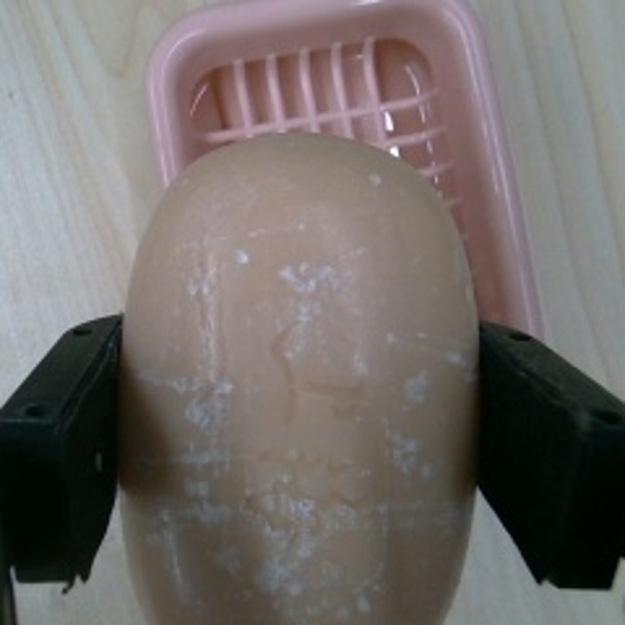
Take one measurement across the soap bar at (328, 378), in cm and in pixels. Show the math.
Real size ≈ 5.1 cm
Edge pixels: (121, 378), (475, 378)
Size in the image = 475 − 121 = 354 px
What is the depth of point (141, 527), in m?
0.080
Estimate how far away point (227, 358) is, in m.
0.074
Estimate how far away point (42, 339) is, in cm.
16.7
